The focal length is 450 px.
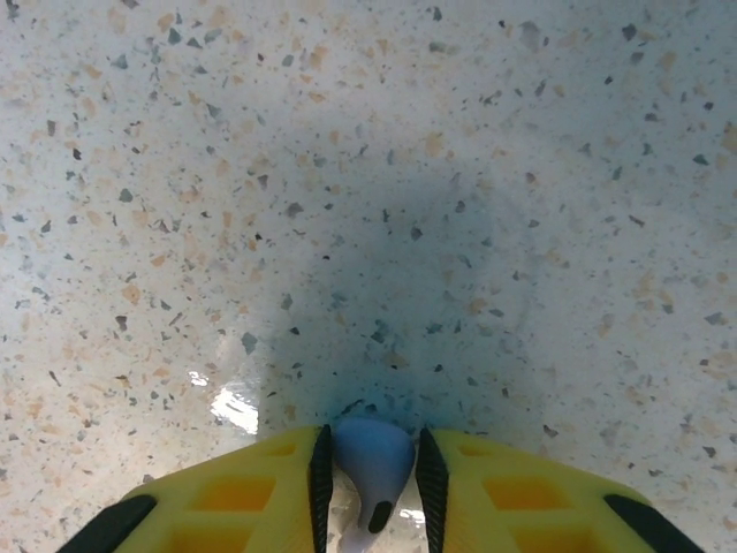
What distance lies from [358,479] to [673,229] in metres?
0.077

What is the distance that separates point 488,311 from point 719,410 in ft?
0.160

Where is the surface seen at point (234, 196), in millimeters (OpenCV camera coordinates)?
(-27, -17, 89)

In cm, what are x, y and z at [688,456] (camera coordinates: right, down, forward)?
(6.3, 3.5, 8.8)

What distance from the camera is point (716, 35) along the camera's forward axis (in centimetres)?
7.8

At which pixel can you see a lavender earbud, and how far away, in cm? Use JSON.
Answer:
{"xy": [371, 461], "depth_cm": 8.8}

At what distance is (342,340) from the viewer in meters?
0.091

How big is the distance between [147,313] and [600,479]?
8.8 centimetres

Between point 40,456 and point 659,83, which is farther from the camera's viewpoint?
point 40,456

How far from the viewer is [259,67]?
8.5cm

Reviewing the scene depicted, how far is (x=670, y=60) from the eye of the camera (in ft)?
0.259

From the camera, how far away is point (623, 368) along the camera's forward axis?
0.286 ft

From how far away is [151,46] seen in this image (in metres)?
0.086

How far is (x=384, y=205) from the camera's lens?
87mm

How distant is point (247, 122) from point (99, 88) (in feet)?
0.101

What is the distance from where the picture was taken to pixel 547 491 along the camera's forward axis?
0.066m
